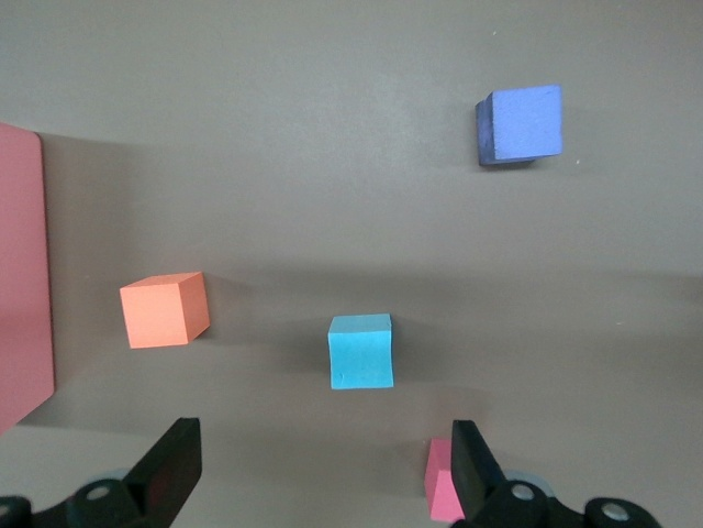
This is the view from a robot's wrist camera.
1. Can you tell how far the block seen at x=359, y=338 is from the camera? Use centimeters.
41.0 cm.
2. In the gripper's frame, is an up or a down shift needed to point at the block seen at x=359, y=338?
Down.
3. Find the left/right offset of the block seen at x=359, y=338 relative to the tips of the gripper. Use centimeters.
1.4 cm right.
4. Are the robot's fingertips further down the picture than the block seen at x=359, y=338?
Yes.
